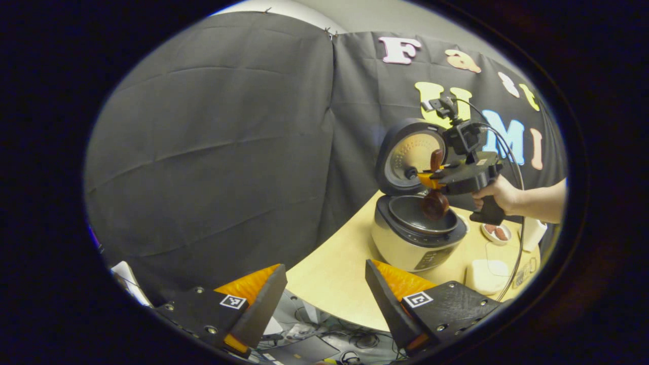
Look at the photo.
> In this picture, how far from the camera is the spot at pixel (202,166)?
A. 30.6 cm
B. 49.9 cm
B. 49.9 cm
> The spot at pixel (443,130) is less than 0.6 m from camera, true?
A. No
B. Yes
B. Yes
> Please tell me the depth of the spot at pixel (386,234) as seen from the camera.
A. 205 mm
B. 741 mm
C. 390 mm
C. 390 mm
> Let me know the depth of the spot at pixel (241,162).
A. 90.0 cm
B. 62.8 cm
B. 62.8 cm
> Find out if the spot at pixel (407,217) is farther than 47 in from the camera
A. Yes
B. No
B. No
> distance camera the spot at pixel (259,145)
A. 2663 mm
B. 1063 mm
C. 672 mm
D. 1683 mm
C. 672 mm
